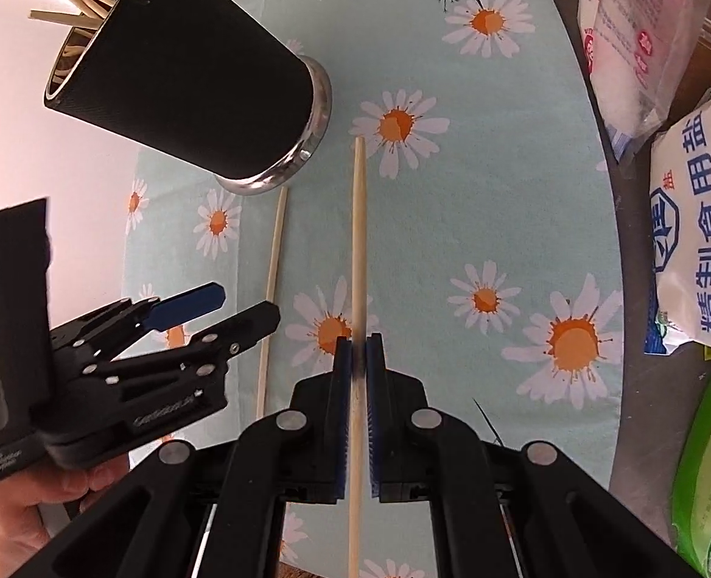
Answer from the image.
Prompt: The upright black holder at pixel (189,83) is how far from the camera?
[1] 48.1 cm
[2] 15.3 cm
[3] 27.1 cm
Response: [2]

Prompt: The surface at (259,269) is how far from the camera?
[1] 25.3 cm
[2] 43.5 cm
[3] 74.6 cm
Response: [1]

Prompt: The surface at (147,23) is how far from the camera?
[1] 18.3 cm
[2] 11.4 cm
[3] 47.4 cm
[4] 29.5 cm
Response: [2]

